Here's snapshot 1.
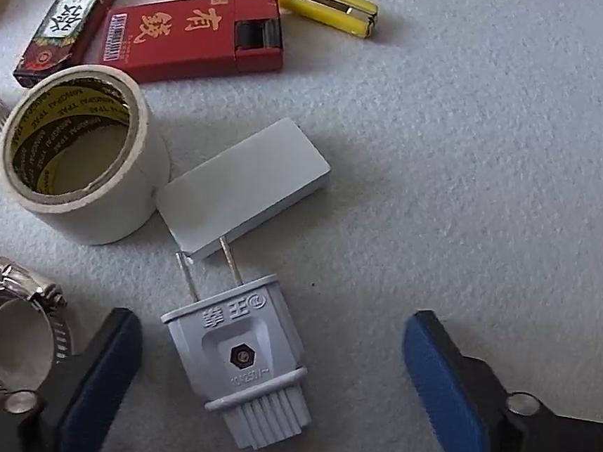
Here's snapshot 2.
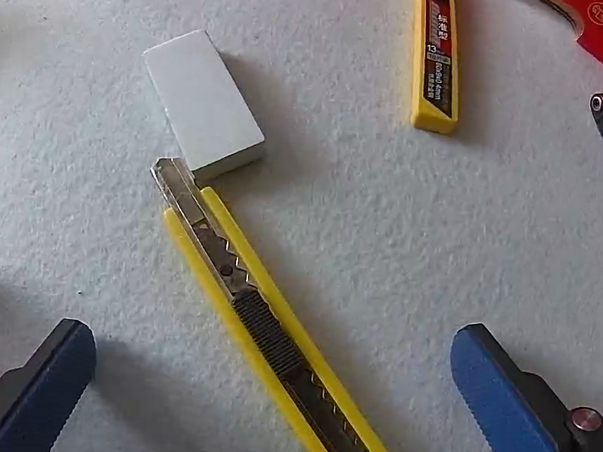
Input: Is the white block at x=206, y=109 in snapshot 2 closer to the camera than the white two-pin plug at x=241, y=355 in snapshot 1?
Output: no
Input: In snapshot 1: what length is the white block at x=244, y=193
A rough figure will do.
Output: 0.05 m
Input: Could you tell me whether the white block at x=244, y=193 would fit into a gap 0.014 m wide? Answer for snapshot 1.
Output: no
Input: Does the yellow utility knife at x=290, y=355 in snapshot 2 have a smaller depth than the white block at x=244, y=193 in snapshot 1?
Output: yes
